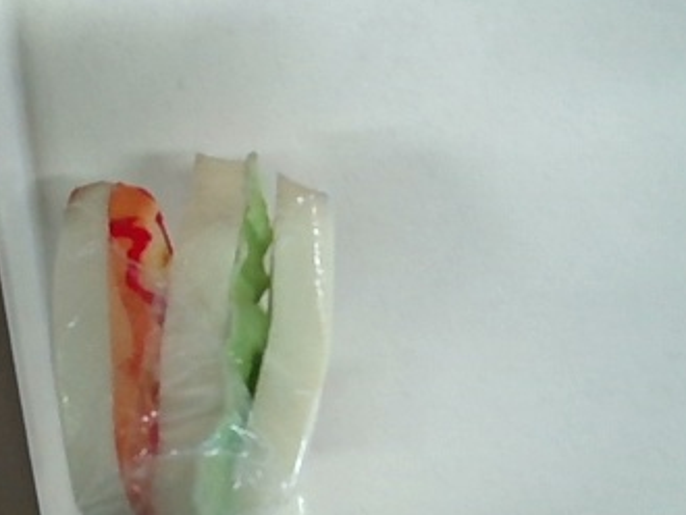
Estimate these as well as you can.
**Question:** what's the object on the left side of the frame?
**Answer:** a wrapped sandwich

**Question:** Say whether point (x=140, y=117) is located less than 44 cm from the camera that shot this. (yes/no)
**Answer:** yes

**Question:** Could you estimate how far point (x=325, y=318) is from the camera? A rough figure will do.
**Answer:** 15 cm

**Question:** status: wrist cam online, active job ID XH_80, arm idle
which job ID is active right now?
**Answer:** The active job ID is XH_80.

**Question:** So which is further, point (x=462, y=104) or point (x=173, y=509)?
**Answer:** point (x=462, y=104)

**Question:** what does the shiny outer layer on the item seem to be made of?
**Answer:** It looks like thin clear plastic film.

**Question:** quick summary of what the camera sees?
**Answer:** A sandwich in clear wrap, with orange-red and green fillings, sits on the left side of a plain white surface.

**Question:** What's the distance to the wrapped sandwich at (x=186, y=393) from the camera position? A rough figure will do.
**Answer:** 13 cm

